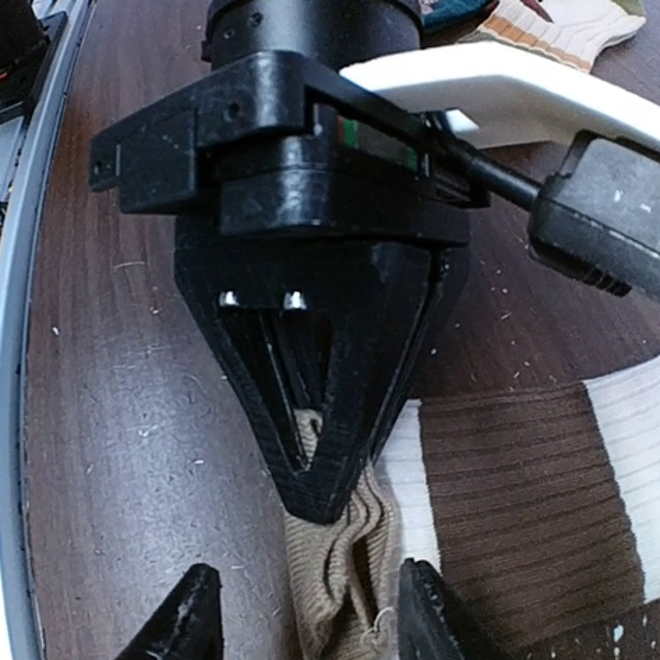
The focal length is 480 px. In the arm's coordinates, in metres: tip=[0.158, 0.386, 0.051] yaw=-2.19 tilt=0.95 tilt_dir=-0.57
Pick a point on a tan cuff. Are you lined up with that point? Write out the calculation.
Tan cuff: at (338, 579)
Going straight down, the gripper lands at: (316, 586)
Error right in the image ≈ 0.006 m
Error up in the image ≈ 0.002 m
Image right, in the arm's axes = (cos(yaw), sin(yaw)) = (cos(-2.19), sin(-2.19)) = (-0.580, -0.814)
Image up, in the arm's axes = (-sin(yaw), cos(yaw)) = (0.814, -0.580)
Move = error right × image right + error up × image up = 0.006 × (-0.580, -0.814) + 0.002 × (0.814, -0.580) = (-0.002, -0.006) m
Goal = tip + move = (0.158, 0.386) + (-0.002, -0.006) = (0.156, 0.380) m
Distance to move = √((-0.002)² + (-0.006)²) = 0.006 m
Lined up (within 0.02 m)? 0.006 < 0.02, so yes
